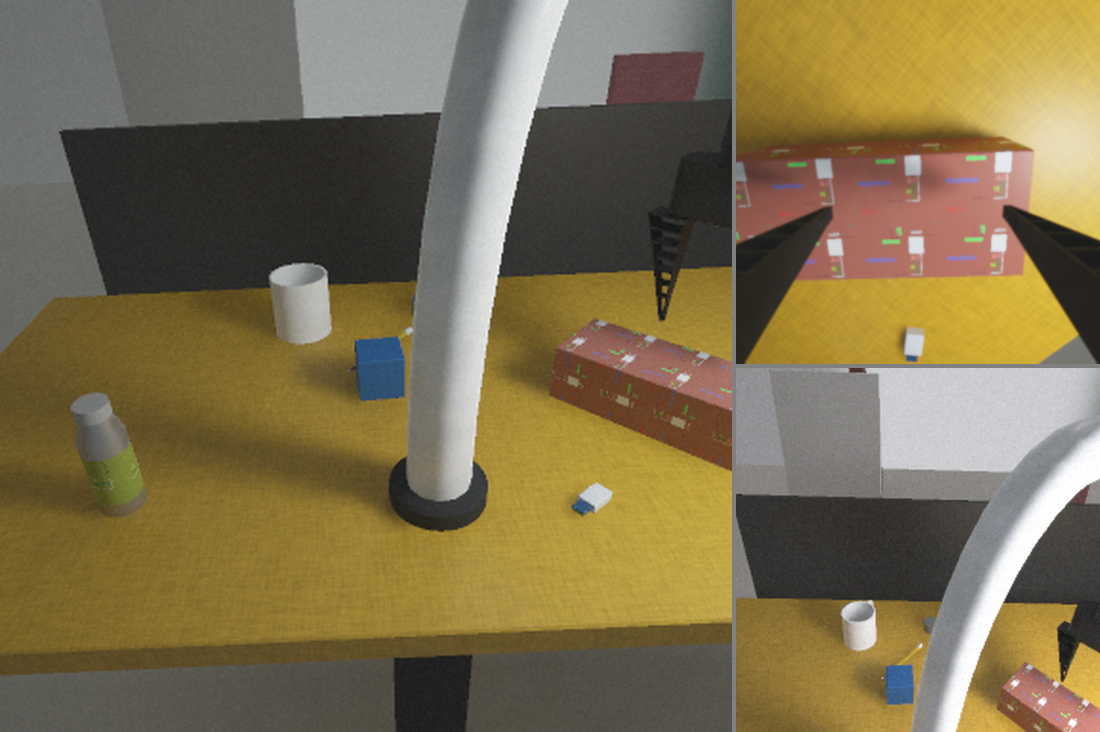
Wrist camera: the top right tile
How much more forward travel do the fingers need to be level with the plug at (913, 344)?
about 9.2 centimetres
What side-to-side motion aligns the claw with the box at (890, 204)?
left 1.7 centimetres
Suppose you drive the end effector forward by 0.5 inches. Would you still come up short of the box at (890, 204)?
yes
